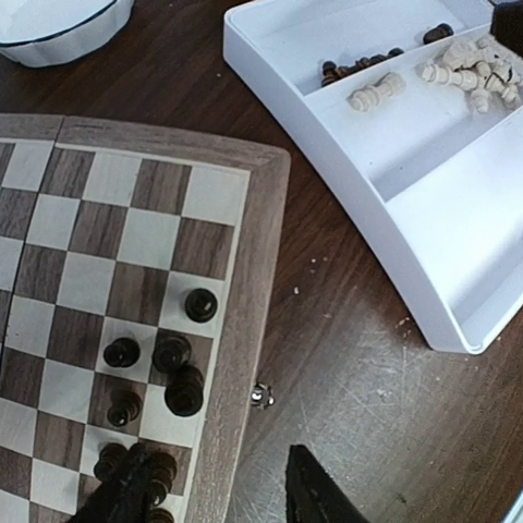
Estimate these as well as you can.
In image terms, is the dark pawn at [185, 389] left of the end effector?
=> Yes
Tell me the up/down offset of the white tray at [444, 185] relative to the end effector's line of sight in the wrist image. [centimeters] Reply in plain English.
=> About 5.1 cm up.
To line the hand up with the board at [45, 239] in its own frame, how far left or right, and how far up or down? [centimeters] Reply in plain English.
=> Aligning the claw with the board at [45, 239] in the end effector's frame takes 10.0 cm left and 2.4 cm up.
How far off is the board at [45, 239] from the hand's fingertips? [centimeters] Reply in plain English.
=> Approximately 16.0 cm.
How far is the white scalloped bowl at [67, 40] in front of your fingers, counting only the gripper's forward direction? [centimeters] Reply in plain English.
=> Something like 19.0 cm.
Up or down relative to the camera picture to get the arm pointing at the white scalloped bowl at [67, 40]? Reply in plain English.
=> It has to go up to point at the white scalloped bowl at [67, 40].
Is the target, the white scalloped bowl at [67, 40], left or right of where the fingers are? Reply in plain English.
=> Left.
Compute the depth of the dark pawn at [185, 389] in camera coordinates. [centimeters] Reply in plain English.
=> Close to 14.2 cm.
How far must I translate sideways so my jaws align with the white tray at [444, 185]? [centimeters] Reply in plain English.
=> Approximately 16.3 cm right.
